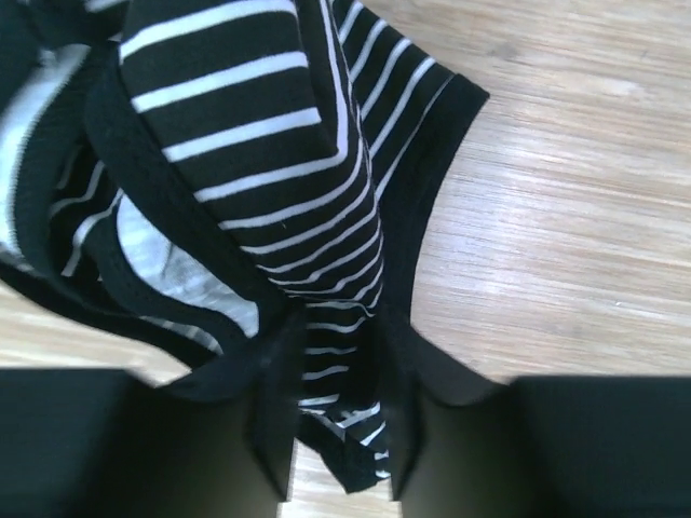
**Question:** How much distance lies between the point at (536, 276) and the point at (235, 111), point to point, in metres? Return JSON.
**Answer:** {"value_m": 0.13}

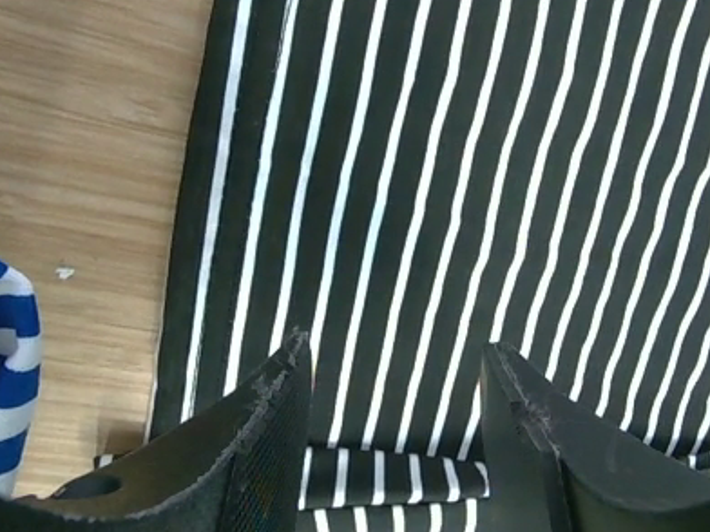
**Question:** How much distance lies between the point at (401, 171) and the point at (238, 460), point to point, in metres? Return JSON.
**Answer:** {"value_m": 0.10}

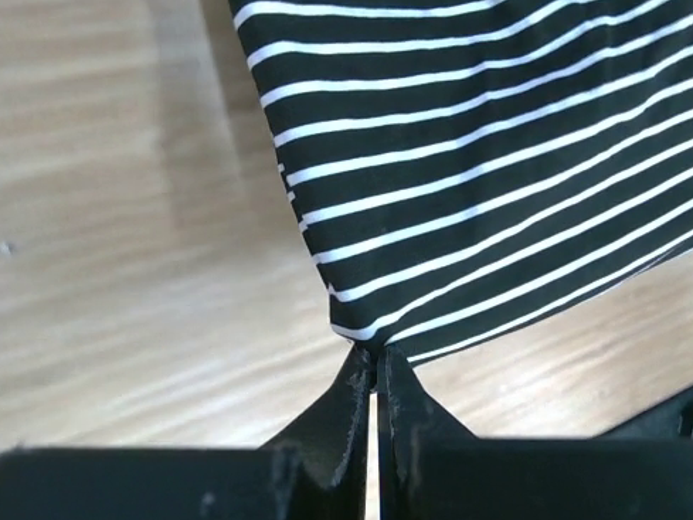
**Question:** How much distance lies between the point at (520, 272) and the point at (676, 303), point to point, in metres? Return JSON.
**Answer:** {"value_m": 0.18}

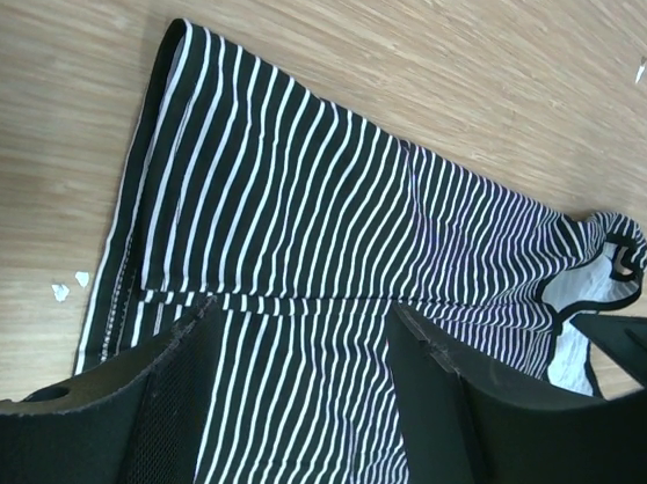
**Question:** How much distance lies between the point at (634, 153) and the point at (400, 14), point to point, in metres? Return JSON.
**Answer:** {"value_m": 0.35}

